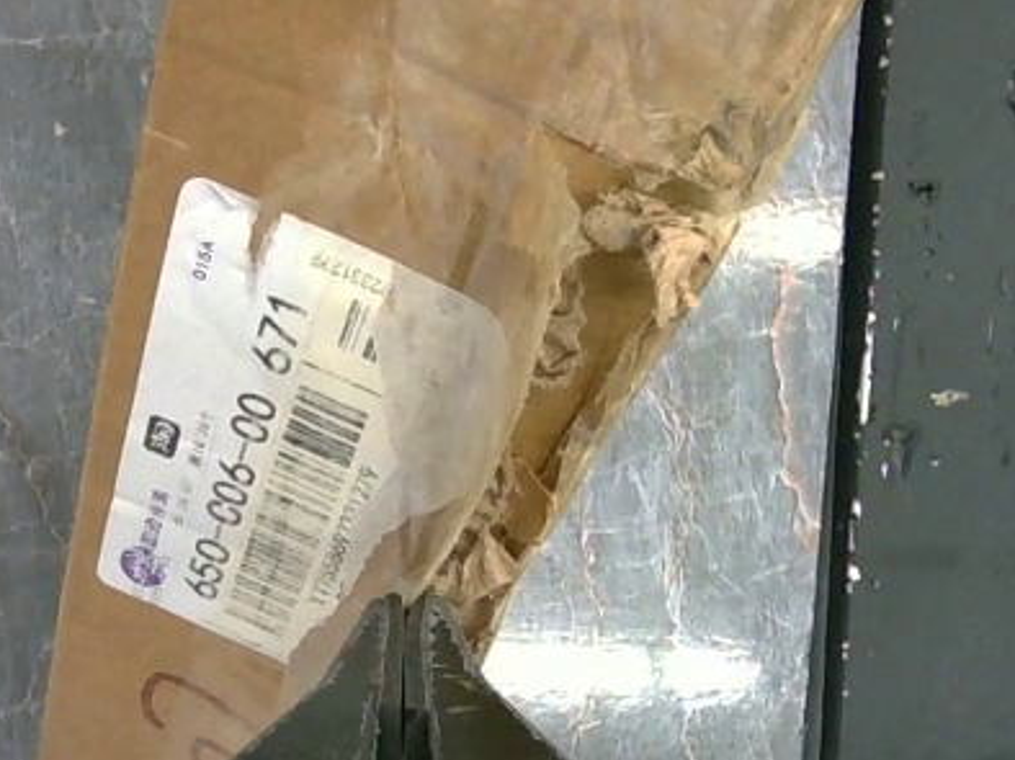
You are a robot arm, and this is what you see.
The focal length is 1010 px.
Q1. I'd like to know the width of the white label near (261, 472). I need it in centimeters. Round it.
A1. approx. 5cm

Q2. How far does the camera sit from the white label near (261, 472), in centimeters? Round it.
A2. approx. 15cm

